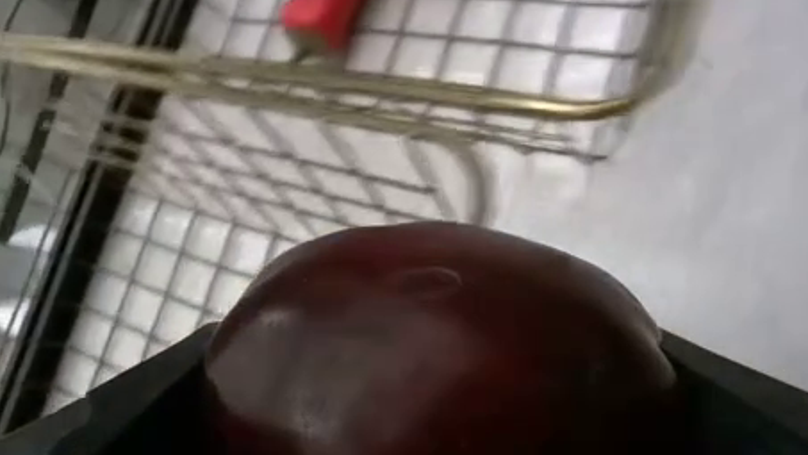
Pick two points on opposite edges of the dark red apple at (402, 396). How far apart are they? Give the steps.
Real span ≈ 6.6 cm
Edges: (207, 396), (675, 396)
Span in the image = 675 - 207 = 468 px
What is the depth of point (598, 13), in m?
0.269
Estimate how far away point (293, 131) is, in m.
0.320
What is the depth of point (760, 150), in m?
0.233
